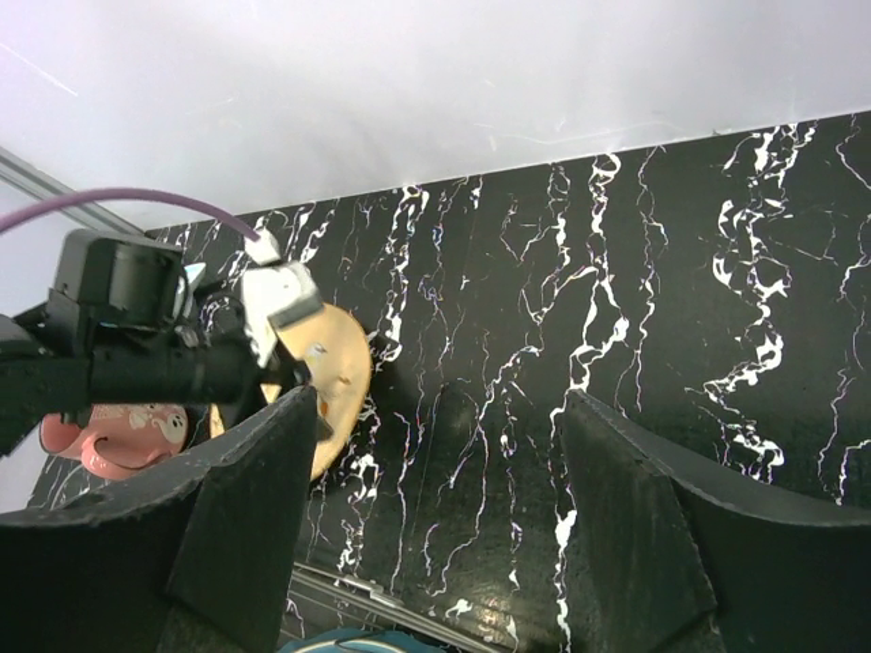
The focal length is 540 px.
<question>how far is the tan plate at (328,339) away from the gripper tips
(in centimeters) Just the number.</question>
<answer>41</answer>
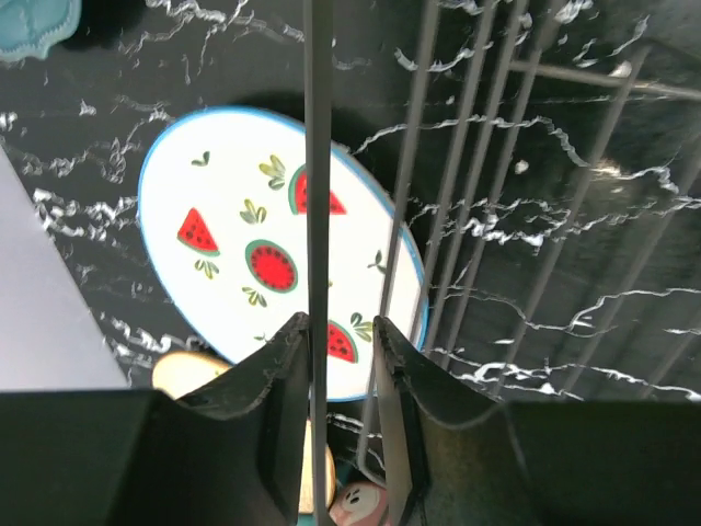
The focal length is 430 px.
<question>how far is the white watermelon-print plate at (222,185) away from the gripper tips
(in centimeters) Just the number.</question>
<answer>15</answer>
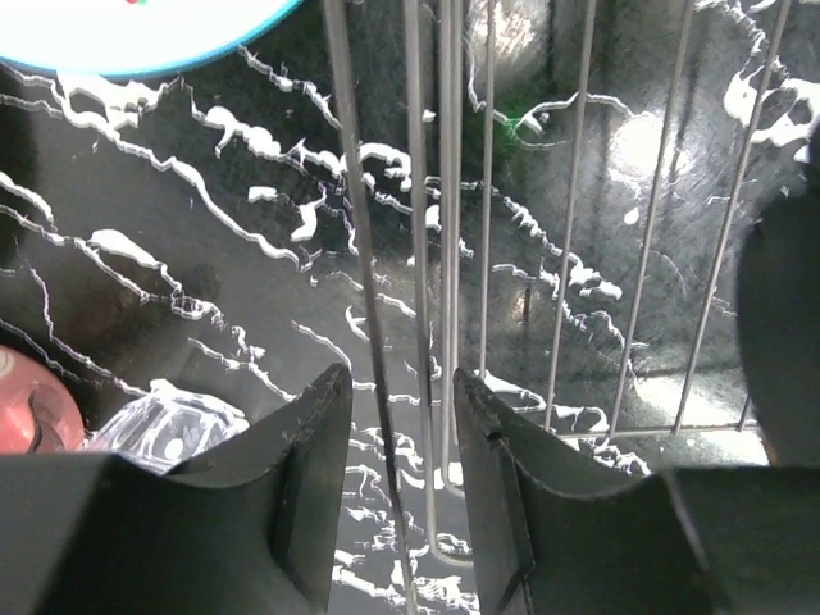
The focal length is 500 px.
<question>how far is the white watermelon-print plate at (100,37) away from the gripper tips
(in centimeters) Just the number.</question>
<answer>15</answer>
